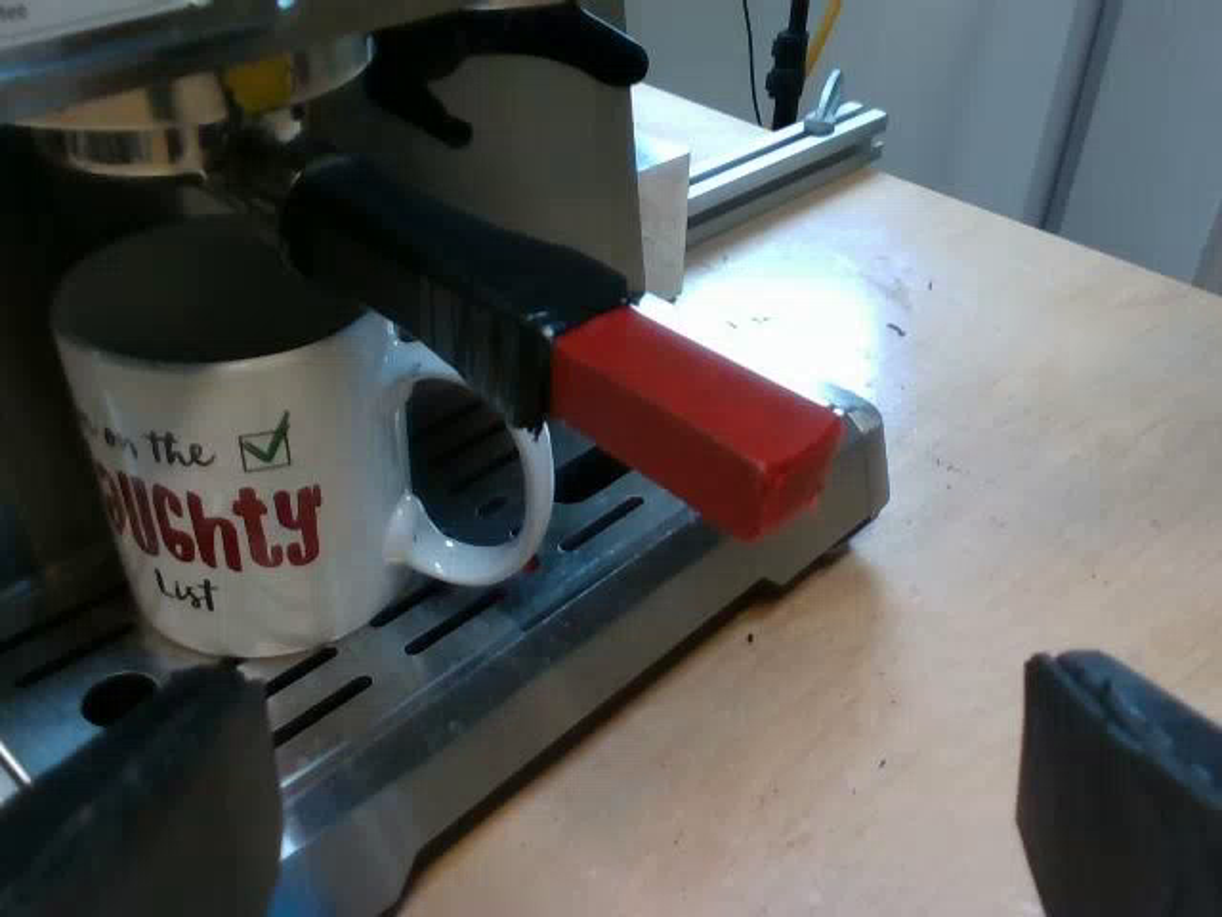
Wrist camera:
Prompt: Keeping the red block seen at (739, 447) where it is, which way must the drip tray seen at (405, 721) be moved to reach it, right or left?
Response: right

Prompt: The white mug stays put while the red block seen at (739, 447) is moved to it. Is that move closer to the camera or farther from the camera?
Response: farther

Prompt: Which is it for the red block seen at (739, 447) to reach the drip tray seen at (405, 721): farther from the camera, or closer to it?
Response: farther

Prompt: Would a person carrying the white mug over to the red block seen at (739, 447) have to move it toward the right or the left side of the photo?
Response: right

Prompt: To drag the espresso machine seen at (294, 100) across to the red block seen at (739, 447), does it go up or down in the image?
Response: down

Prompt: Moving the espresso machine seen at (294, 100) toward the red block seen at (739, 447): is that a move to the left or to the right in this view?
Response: right

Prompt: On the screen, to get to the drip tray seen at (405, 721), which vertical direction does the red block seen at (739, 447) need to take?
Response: down

